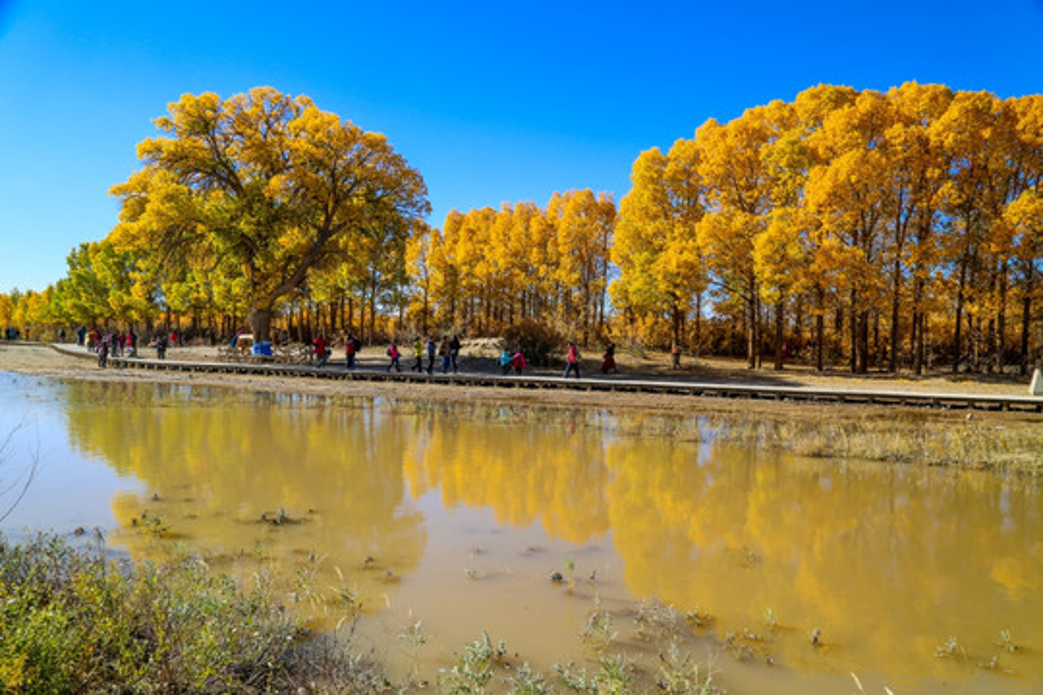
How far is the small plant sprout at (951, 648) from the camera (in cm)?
421.9
